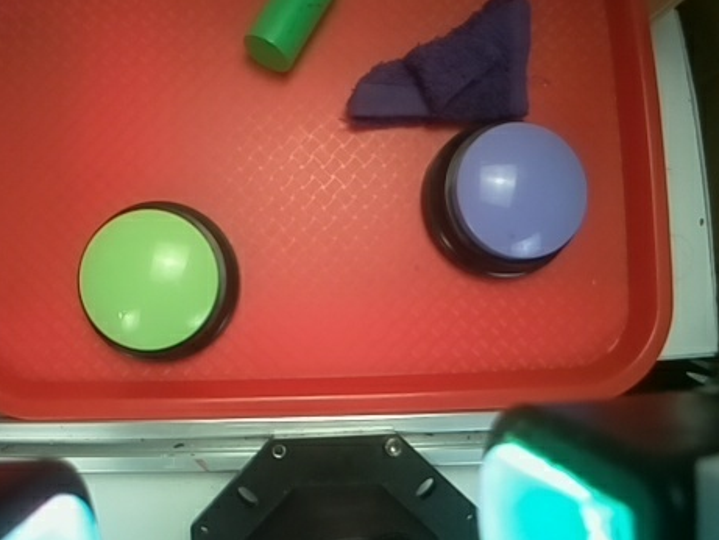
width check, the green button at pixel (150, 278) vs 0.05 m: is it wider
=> yes
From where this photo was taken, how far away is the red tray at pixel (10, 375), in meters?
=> 0.276 m
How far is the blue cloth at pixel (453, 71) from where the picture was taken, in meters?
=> 0.266 m
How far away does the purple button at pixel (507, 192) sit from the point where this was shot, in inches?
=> 10.0 in
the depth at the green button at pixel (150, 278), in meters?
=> 0.249 m
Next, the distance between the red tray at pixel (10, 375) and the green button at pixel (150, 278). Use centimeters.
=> 10.4 cm
